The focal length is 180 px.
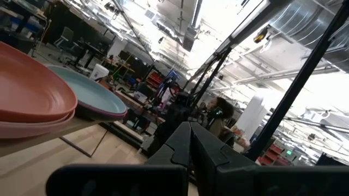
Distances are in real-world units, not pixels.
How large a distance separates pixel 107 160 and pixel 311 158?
20.940 feet

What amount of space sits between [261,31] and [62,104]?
379.9cm

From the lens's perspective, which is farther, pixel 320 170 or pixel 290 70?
pixel 290 70

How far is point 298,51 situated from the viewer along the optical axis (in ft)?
10.873

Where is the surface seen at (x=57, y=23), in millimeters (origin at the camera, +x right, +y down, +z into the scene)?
(-3427, -2218, 5065)

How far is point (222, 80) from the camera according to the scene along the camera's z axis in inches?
220.94

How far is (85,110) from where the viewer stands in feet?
1.028

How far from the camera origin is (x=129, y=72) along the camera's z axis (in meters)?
5.439

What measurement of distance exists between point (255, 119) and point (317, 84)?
5.638 feet

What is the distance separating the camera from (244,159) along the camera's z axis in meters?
0.062

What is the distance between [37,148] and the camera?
1.363 ft

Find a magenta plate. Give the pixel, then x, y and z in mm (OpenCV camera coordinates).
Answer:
(111, 114), at (-127, 29, 350)

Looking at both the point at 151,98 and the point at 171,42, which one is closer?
the point at 151,98

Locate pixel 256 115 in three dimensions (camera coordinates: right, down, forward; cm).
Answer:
(223.8, 45.3, 490.4)

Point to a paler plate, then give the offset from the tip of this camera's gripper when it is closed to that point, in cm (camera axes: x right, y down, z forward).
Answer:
(22, 129), offset (-15.3, 0.9, 5.3)

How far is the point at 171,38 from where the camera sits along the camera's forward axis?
5499 mm

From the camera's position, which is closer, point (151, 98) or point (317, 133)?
point (151, 98)

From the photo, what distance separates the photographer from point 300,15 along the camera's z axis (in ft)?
7.172

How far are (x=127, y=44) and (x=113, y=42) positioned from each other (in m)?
0.429
